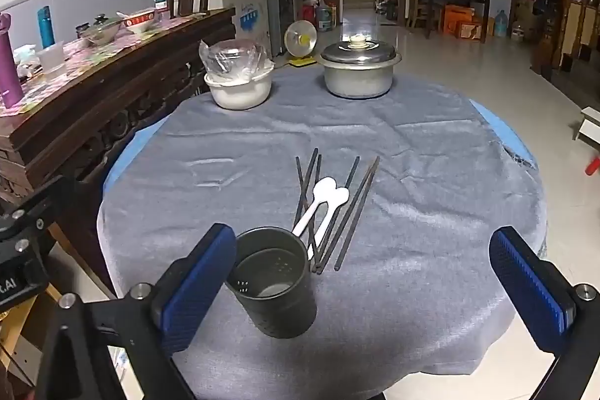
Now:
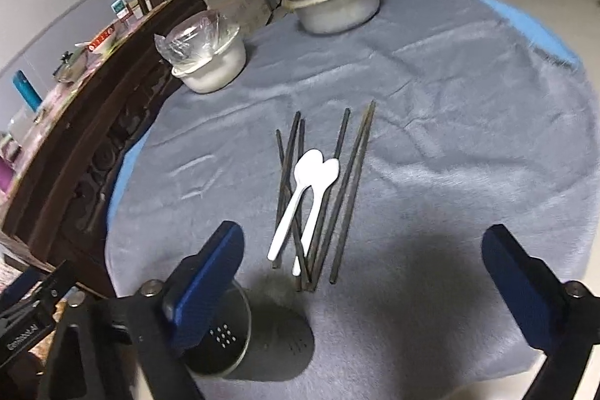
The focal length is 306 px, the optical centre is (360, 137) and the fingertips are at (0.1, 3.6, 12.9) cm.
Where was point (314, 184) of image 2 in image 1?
[328, 201]
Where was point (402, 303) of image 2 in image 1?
[388, 291]
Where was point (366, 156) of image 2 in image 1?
[369, 192]
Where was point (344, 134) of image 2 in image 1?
[353, 173]
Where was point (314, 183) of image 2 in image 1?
[329, 201]
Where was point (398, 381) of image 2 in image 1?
[379, 347]
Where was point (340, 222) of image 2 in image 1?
[346, 231]
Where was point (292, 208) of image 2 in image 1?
[309, 213]
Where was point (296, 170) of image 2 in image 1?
[314, 189]
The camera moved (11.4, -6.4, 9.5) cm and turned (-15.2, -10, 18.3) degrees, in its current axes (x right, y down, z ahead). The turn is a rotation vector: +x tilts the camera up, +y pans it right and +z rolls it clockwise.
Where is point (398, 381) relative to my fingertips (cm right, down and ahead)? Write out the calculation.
In image 1: (379, 347)
Lens distortion: too large to triangulate
Depth by eye: about 18.4 cm
Right of the camera: about 3.0 cm
Down from the camera: about 19.5 cm
Offset = (right, down, depth) - fingertips = (3.0, 19.5, 18.4) - (0.1, 3.6, 12.9) = (2.9, 15.9, 5.5) cm
If I closed now, would that point be between the fingertips? no
